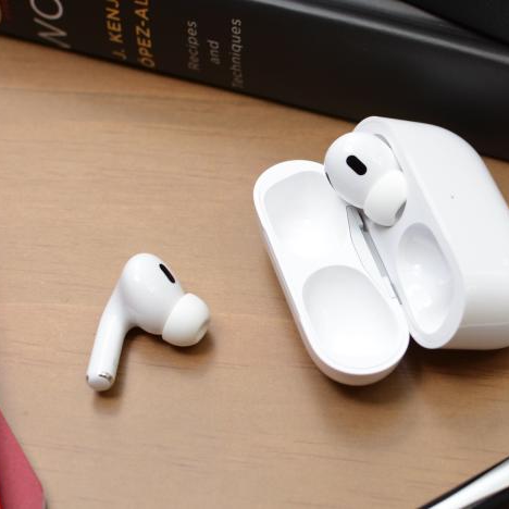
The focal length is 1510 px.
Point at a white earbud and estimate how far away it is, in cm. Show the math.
Pixel: (145, 312)
Edges: (87, 368), (179, 284)
Span in pixels = √((179 - 87)² + (368 - 284)²) = 125 px
Actual span ≈ 2.7 cm
Distance = focal length · actual span / span in pixels = 1510 · 2.7 / 125 = 32.6 cm
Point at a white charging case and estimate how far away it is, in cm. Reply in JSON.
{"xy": [404, 260], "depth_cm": 33.9}
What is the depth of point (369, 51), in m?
0.361
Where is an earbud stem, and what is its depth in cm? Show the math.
Pixel: (108, 345)
Edges: (98, 389), (116, 289)
Span in pixels = √((116 - 98)² + (389 - 289)²) = 102 px
Actual span ≈ 2.2 cm
Distance = focal length · actual span / span in pixels = 1510 · 2.2 / 102 = 32.6 cm
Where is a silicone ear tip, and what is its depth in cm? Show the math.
Pixel: (187, 321)
Edges: (173, 344), (200, 299)
Span in pixels = √((200 - 173)² + (344 - 299)²) = 52 px
Actual span ≈ 1.1 cm
Distance = focal length · actual span / span in pixels = 1510 · 1.1 / 52 = 31.9 cm
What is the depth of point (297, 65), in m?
0.371
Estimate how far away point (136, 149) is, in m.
0.373
